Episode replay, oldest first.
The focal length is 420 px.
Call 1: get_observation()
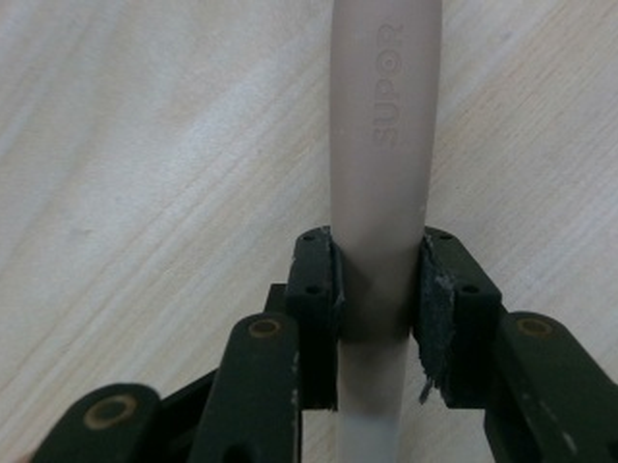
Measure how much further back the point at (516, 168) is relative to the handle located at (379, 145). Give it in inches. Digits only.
1.3

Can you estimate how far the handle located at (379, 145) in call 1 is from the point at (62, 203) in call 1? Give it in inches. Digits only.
3.6

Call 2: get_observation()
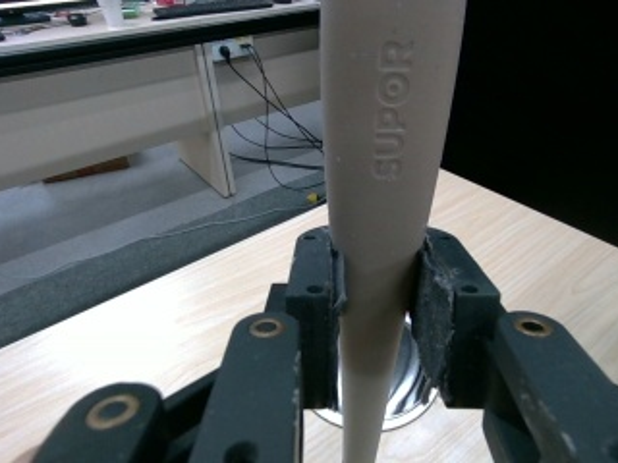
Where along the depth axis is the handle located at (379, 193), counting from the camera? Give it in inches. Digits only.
3.3

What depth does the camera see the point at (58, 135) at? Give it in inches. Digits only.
55.9

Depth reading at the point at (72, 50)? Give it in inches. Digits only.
37.3

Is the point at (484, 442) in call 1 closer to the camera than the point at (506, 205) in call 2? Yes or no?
yes

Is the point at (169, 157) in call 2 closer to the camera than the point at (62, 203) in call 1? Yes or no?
no

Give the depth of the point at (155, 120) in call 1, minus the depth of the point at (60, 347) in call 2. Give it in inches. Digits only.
-13.5

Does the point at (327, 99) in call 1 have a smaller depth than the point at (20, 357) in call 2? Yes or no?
yes

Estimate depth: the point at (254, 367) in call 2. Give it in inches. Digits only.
2.4

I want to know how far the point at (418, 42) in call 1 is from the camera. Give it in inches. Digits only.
2.9

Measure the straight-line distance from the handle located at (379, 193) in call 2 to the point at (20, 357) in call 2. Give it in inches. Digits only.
19.7

